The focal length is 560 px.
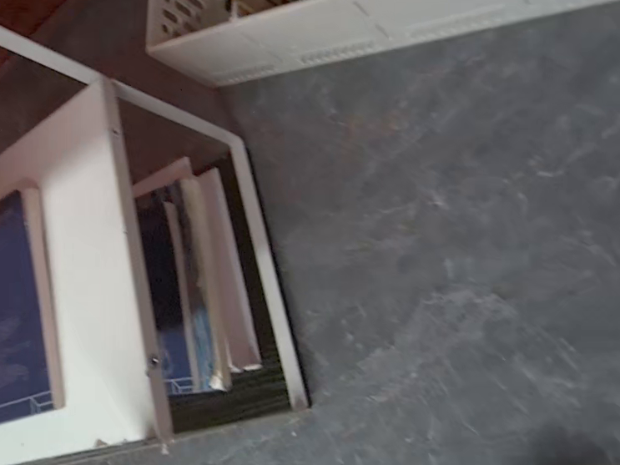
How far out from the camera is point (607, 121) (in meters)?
0.376

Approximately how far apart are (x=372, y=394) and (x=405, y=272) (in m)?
0.081

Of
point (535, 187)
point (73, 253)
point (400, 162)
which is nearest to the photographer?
point (73, 253)

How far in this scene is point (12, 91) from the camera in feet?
2.113

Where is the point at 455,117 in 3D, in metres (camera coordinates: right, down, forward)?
(0.087, -0.070, 0.411)

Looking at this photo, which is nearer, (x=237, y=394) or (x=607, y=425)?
(x=607, y=425)

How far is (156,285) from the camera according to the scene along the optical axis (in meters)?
0.407

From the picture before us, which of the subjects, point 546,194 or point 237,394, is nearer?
point 546,194

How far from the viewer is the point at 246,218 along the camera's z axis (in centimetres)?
45.4

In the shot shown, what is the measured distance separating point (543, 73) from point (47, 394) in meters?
0.345

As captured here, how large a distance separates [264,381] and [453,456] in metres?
0.130

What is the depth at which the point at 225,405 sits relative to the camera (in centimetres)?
44.6

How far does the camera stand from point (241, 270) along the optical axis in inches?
17.79

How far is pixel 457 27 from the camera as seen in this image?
40.3 centimetres

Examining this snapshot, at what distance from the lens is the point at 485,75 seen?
0.405 meters

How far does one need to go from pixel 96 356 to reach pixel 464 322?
0.230 metres

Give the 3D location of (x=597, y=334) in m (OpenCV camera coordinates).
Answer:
(0.148, 0.052, 0.367)

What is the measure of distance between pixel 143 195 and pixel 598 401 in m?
0.308

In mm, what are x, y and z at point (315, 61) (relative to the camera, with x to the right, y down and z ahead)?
(0, -123, 451)

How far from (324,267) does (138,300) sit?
177 millimetres

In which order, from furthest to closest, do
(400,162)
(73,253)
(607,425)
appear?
1. (400,162)
2. (607,425)
3. (73,253)

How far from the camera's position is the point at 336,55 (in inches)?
17.29
